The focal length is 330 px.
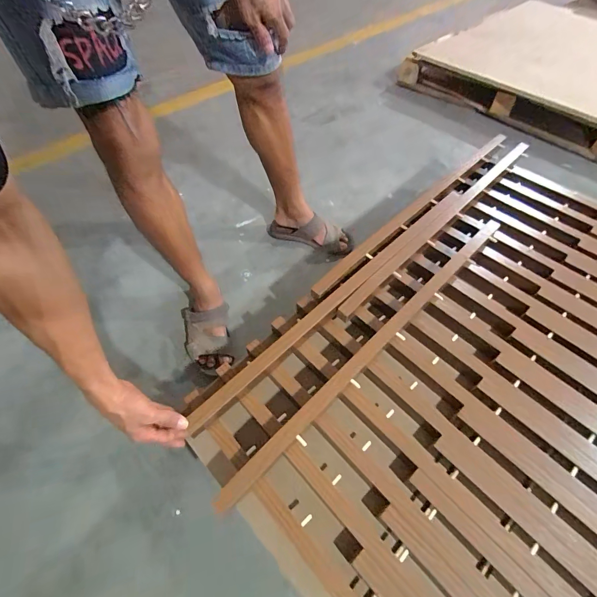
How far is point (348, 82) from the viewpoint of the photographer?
161.2 centimetres

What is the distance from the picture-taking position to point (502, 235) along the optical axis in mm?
807

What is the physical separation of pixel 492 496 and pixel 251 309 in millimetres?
638

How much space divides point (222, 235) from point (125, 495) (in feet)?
2.33

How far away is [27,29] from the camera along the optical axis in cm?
36.4

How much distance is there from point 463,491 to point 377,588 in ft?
0.63

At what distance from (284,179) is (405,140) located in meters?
0.82

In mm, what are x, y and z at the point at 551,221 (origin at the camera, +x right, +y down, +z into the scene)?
(646, -197, 851)

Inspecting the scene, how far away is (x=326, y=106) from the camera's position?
1515 millimetres

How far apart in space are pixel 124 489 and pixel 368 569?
18.82 inches

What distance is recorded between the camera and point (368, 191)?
120.1 cm

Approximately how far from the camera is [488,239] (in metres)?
0.78

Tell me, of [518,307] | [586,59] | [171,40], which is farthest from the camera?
[586,59]

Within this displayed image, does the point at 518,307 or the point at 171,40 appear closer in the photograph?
the point at 518,307

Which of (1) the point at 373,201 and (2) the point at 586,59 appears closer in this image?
(1) the point at 373,201

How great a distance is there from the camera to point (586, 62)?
5.407 ft

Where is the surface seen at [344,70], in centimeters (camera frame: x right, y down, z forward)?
(23.1, -114.9, 167.3)

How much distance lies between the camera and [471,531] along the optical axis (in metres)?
0.48

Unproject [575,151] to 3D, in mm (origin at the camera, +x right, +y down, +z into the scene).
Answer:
(1016, -539, 1222)

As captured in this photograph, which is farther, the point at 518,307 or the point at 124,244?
the point at 124,244

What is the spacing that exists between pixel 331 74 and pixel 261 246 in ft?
3.85

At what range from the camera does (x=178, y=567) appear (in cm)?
59.5

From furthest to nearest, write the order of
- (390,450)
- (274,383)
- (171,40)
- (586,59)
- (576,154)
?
(586,59)
(576,154)
(171,40)
(274,383)
(390,450)
